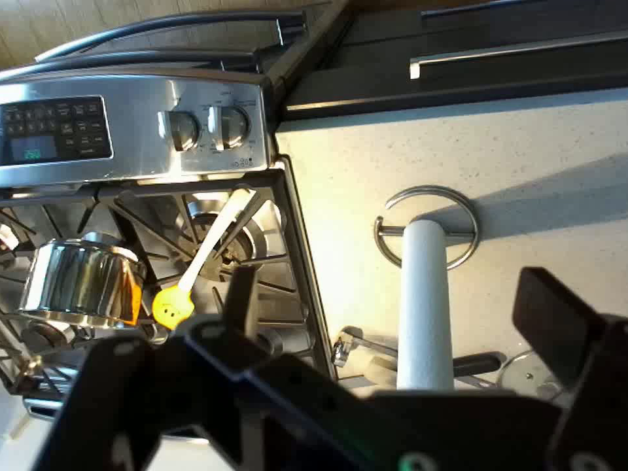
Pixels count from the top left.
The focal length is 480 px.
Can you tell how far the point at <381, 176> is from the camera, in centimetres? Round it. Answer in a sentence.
The range from the camera to the point at <381, 176> is 61 centimetres.
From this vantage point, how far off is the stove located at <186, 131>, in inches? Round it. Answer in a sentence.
The distance between the lens and the stove located at <186, 131> is 24 inches.
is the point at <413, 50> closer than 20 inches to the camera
no
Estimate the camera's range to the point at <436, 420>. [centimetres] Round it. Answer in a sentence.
The z-distance from the camera to the point at <436, 420> is 9 centimetres.
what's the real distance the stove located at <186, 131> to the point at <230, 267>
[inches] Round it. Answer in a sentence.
The vector from the stove located at <186, 131> to the point at <230, 267> has a length of 9 inches.
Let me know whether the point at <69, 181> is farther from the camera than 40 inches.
no
